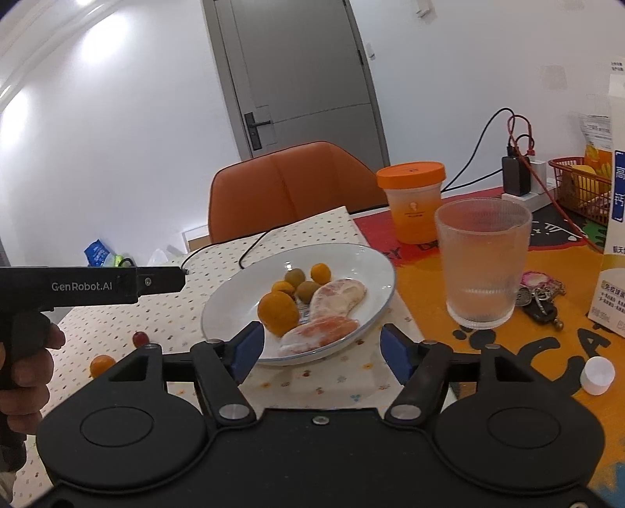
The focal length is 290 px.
Question: Compare pixel (184,249) with pixel (415,184): which one is closer to the camera?
Answer: pixel (415,184)

Question: What is the depth value of pixel (203,135) in cm? Digits only.
Answer: 158

Question: I'd like the distance from the camera to pixel (240,116). In cm, please. Digits only.
Answer: 156

